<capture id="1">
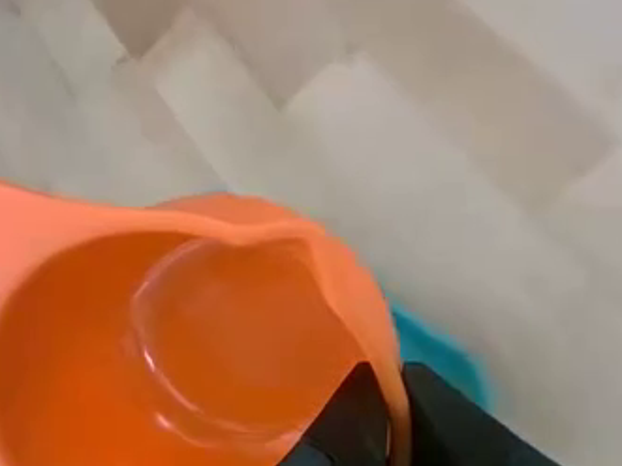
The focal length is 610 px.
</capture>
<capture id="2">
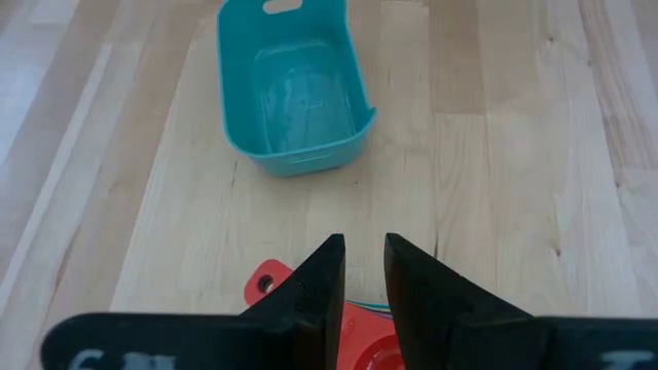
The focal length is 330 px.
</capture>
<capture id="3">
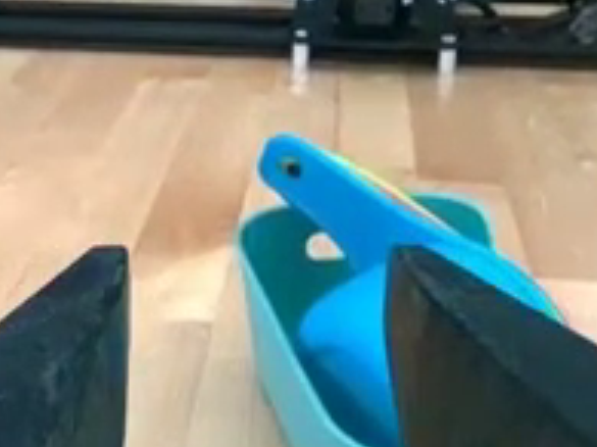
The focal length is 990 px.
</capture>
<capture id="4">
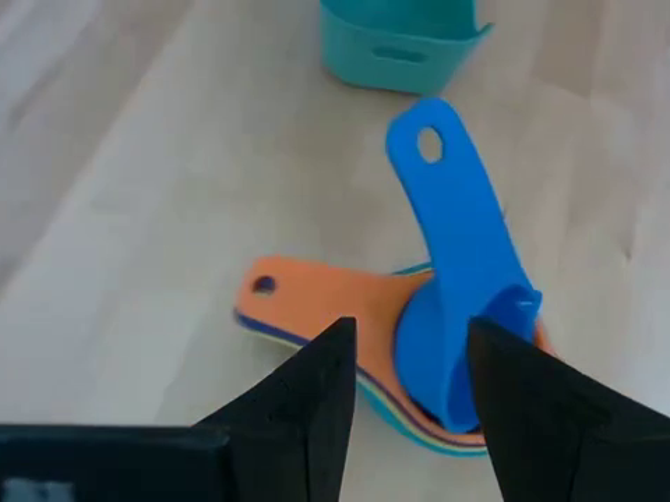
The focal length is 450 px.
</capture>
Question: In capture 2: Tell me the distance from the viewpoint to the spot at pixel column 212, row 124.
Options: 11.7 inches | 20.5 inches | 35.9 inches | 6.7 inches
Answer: 11.7 inches

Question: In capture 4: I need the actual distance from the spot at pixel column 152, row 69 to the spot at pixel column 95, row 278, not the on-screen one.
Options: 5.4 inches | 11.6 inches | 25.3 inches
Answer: 5.4 inches

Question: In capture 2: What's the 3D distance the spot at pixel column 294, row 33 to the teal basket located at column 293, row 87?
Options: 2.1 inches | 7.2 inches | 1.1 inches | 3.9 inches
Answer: 2.1 inches

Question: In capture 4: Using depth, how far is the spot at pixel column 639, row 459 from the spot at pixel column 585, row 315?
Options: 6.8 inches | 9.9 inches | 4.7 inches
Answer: 9.9 inches

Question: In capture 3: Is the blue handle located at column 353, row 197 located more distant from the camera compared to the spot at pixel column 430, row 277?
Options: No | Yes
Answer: Yes

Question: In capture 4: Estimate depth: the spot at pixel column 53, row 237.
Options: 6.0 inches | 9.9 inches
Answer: 9.9 inches

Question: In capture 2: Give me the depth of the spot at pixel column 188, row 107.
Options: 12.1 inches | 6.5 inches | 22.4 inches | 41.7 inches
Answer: 12.1 inches

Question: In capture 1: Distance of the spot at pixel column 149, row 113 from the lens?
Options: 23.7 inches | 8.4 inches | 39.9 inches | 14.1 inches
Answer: 14.1 inches

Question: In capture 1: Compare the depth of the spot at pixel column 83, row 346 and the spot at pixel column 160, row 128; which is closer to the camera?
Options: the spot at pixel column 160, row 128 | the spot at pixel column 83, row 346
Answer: the spot at pixel column 83, row 346

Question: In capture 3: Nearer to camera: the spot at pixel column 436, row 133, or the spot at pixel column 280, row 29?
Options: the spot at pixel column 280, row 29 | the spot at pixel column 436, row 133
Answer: the spot at pixel column 436, row 133

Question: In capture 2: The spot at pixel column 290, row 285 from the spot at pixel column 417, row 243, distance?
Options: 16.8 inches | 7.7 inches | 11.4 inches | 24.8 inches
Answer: 7.7 inches

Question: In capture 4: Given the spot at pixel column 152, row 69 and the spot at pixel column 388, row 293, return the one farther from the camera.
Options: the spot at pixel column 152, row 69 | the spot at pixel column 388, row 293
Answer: the spot at pixel column 152, row 69

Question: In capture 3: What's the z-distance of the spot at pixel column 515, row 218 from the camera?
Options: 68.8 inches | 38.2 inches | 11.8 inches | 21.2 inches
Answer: 21.2 inches

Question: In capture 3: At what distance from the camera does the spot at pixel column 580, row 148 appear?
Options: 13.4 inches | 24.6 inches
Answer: 24.6 inches

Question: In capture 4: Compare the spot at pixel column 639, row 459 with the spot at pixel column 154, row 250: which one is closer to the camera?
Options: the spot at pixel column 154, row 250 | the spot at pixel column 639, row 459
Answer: the spot at pixel column 639, row 459

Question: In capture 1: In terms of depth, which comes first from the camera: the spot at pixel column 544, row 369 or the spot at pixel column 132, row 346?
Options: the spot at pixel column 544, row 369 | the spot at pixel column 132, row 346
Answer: the spot at pixel column 132, row 346

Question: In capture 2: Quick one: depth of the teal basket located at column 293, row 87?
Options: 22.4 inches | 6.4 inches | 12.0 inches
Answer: 12.0 inches

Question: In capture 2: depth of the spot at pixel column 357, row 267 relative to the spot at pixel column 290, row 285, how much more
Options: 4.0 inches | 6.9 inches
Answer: 6.9 inches

